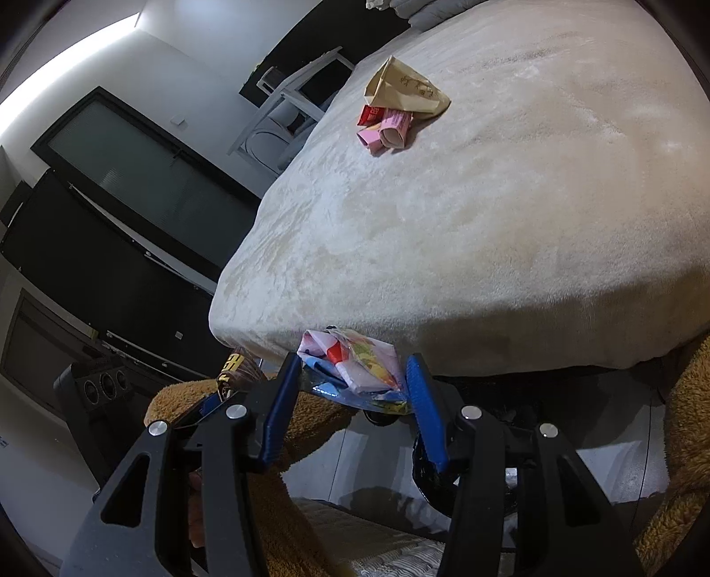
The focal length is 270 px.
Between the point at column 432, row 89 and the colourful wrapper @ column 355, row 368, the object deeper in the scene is the point at column 432, row 89.
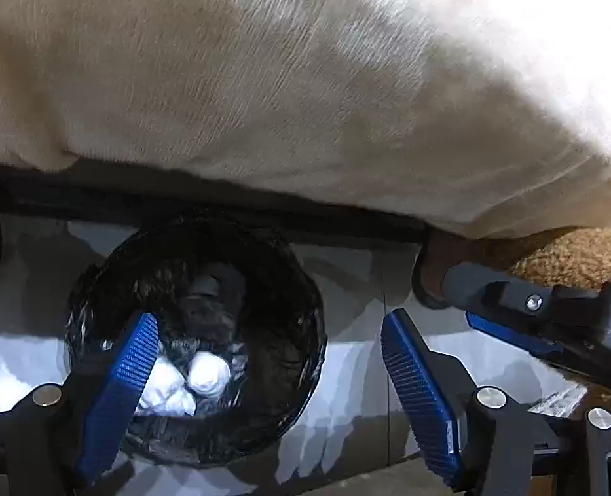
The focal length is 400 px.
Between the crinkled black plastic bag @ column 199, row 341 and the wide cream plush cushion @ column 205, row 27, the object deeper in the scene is the crinkled black plastic bag.
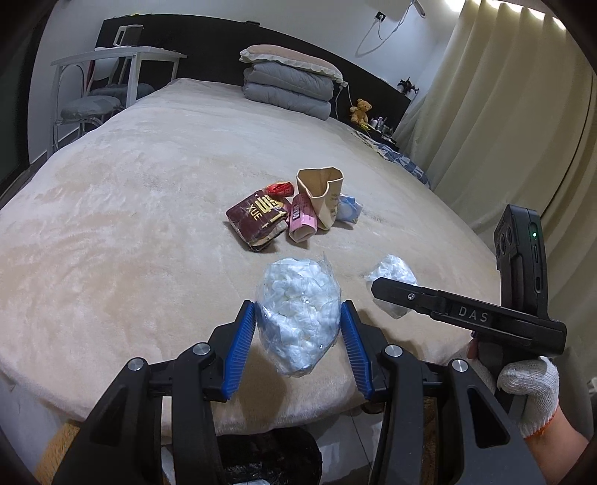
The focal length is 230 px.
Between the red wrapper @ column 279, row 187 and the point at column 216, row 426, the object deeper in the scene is the red wrapper @ column 279, row 187.
